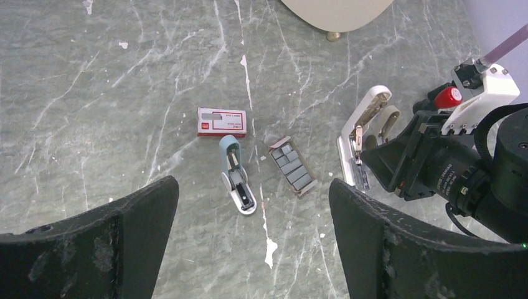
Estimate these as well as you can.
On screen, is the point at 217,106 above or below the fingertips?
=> The point at 217,106 appears above the fingertips in the photo.
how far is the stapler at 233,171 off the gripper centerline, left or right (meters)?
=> Approximately 0.034 meters left.
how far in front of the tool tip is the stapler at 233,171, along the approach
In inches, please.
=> Estimated 4.9 inches.
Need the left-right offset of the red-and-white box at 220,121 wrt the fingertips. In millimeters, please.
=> From here, 56 millimeters left.
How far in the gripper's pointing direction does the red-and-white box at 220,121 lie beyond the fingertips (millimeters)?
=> Roughly 190 millimeters ahead of the tips.
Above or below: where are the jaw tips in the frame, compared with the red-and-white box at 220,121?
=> In the frame, the jaw tips are below the red-and-white box at 220,121.
